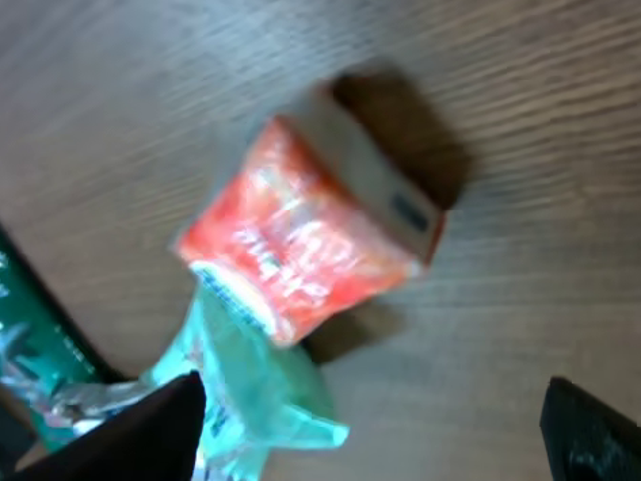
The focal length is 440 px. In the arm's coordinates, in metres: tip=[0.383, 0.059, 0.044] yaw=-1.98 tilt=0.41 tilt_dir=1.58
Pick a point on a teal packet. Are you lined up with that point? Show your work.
Teal packet: pixel (243, 386)
Where the gripper would land: (438, 256)
Offset right in the image ≈ -0.057 m
Offset up in the image ≈ -0.049 m
Image right, in the arm's axes = (cos(yaw), sin(yaw)) = (cos(-1.98), sin(-1.98)) = (-0.398, -0.917)
Image up, in the arm's axes = (-sin(yaw), cos(yaw)) = (0.917, -0.398)
Move = offset right * image right + offset up * image up = -0.057 * (-0.398, -0.917) + (-0.049) * (0.917, -0.398) = (-0.022, 0.072) m
Goal = tip + move = (0.383, 0.059) + (-0.022, 0.072) = (0.361, 0.131) m
Length of the move = sqrt((-0.022)^2 + 0.072^2) = 0.075 m
Lined up (within 0.02 m)? 0.075 >= 0.02, so no
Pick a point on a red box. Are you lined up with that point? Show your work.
Red box: pixel (304, 244)
Where the gripper would land: (438, 256)
Offset right in the image ≈ -0.027 m
Offset up in the image ≈ 0.020 m
Image right, in the arm's axes = (cos(yaw), sin(yaw)) = (cos(-1.98), sin(-1.98)) = (-0.398, -0.917)
Image up, in the arm's axes = (-sin(yaw), cos(yaw)) = (0.917, -0.398)
Move = offset right * image right + offset up * image up = -0.027 * (-0.398, -0.917) + 0.020 * (0.917, -0.398) = (0.029, 0.017) m
Goal = tip + move = (0.383, 0.059) + (0.029, 0.017) = (0.412, 0.076) m
Length of the move = sqrt(0.029^2 + 0.017^2) = 0.034 m
Lined up (within 0.02 m)? 0.034 >= 0.02, so no
